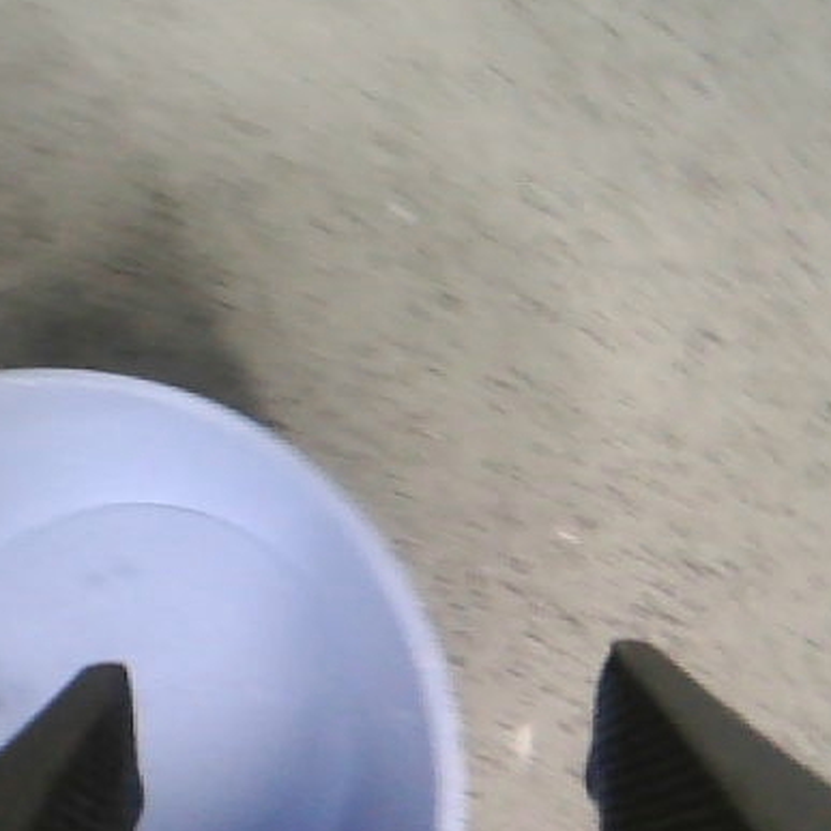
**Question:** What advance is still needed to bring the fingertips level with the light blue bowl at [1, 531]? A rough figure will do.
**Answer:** 13 cm.

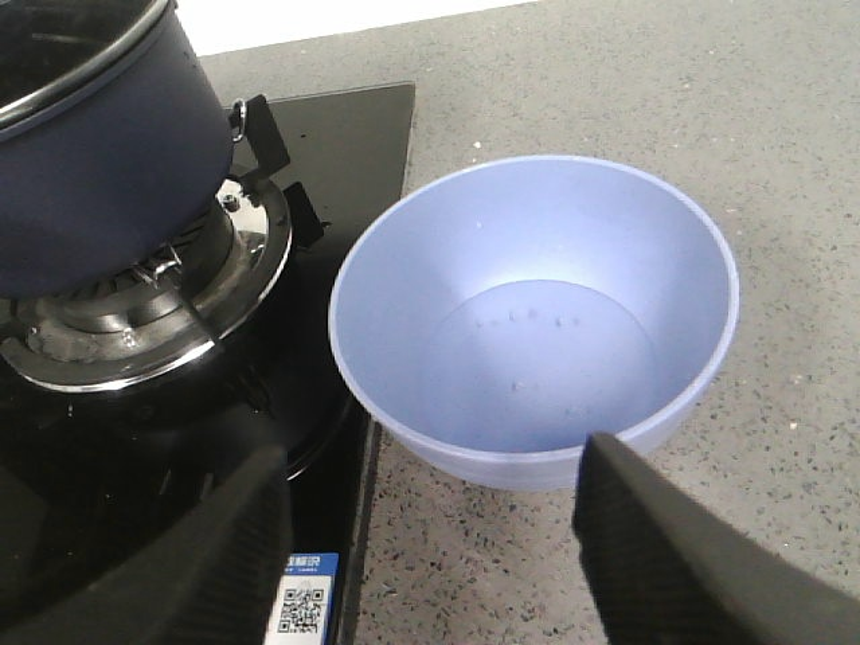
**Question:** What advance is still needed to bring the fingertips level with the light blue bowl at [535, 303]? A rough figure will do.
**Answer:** 20 cm.

